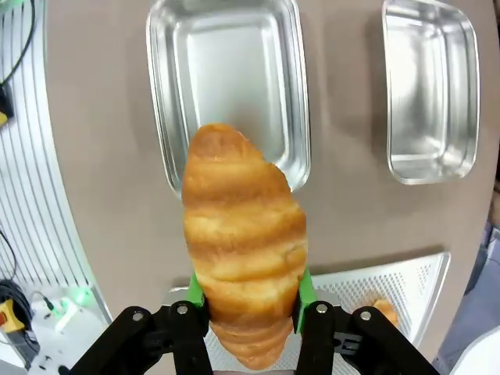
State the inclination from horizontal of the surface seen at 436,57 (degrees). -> ~27°.
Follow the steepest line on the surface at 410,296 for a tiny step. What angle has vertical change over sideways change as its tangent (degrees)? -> ~0°.
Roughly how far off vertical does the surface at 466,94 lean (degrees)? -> ~19°.
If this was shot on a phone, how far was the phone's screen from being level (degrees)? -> ~19°.
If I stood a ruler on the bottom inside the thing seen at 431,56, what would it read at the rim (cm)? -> ~5.3 centimetres.
